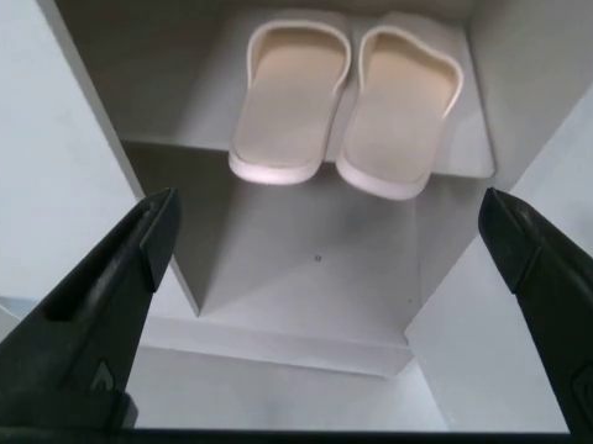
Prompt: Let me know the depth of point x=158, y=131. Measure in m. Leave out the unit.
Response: 0.325

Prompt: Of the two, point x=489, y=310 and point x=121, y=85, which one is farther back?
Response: point x=121, y=85

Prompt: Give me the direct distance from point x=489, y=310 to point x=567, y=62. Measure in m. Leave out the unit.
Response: 0.172

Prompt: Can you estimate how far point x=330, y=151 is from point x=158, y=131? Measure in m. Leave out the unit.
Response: 0.140

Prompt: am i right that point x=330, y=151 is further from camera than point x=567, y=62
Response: Yes

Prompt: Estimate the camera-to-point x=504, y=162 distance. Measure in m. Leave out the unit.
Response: 0.296

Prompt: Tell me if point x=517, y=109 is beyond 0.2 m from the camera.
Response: Yes

